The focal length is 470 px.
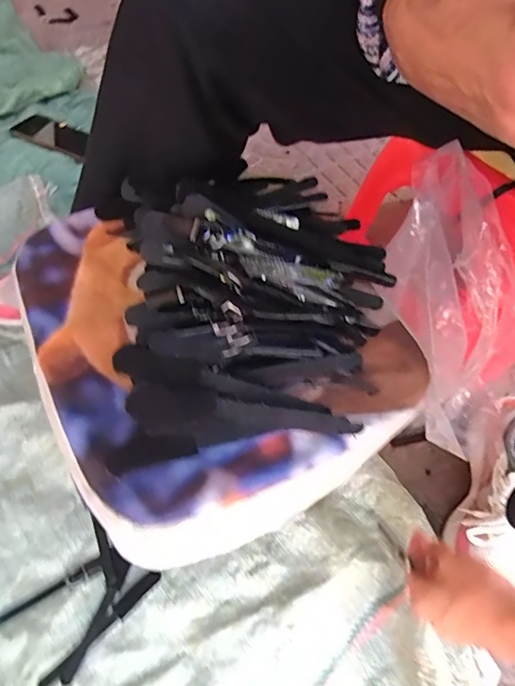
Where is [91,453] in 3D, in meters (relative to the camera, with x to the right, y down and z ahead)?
(-0.100, 0.066, 0.283)

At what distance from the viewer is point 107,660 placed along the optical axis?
450 mm

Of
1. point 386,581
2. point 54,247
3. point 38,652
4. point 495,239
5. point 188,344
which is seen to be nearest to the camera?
point 188,344

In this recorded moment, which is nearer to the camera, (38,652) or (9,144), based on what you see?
(38,652)

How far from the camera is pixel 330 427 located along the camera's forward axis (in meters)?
0.297

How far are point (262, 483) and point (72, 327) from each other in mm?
168

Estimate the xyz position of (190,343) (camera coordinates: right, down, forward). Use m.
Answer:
(-0.039, 0.000, 0.273)

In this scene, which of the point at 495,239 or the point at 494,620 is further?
the point at 495,239

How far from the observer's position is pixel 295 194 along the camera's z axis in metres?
0.347

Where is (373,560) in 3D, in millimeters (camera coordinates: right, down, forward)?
(118, 222, 500)

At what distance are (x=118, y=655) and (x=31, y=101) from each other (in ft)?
2.913

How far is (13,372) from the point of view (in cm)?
58.0

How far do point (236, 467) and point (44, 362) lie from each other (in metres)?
0.146

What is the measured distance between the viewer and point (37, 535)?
1.614 feet

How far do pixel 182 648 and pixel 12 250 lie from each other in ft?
1.735

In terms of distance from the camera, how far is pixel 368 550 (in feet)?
1.658

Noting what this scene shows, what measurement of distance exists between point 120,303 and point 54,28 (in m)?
1.084

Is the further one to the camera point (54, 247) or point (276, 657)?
point (276, 657)

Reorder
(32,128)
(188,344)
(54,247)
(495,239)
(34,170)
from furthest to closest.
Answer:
(32,128)
(34,170)
(495,239)
(54,247)
(188,344)

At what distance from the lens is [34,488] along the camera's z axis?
0.508m

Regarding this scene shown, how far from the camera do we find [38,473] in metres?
0.522

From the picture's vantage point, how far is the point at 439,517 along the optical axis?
551mm

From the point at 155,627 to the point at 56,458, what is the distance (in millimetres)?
201
